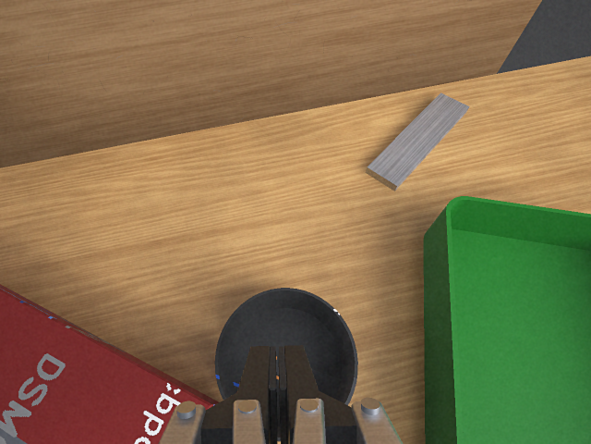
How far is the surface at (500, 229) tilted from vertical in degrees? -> approx. 0 deg
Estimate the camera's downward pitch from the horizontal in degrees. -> approx. 60 deg
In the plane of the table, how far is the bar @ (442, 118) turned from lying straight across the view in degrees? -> approx. 49 deg
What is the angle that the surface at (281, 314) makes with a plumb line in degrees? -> approx. 89 deg
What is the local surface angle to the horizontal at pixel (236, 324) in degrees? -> approx. 84 deg
